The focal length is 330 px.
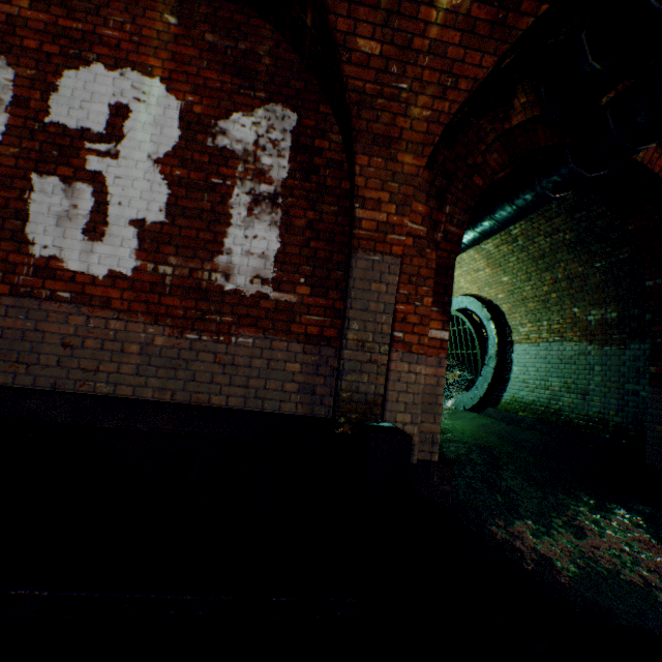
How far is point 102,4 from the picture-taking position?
3.07 metres

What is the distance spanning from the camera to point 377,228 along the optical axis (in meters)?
3.05

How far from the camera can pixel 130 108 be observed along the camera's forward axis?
3037 millimetres

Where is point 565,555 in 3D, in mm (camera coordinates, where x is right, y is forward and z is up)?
(2036, 2877, -1955)

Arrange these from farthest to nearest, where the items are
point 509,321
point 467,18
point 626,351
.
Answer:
point 509,321, point 626,351, point 467,18

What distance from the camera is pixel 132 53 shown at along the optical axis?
3.07m

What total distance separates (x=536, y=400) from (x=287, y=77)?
7.46 metres

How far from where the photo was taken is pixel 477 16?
104 inches

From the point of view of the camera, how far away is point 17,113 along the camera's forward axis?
2898mm

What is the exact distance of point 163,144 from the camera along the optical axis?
305 centimetres

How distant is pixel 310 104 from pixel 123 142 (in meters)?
1.78

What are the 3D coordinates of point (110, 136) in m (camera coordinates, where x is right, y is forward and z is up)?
(-2.00, 2.99, 1.76)

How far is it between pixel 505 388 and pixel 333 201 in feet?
23.4

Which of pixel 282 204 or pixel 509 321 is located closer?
pixel 282 204

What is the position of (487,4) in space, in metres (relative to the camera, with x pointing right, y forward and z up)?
(1.23, 2.60, 2.56)

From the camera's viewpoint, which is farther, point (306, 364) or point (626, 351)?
point (626, 351)

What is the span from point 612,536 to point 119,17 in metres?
7.00

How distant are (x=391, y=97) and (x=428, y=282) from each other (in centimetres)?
165

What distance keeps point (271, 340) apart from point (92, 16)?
3.41m

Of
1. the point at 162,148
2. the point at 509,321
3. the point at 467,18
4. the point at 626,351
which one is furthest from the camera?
the point at 509,321

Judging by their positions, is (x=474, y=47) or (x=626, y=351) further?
(x=626, y=351)

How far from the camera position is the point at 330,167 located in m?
3.26

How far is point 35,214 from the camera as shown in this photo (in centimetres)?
286
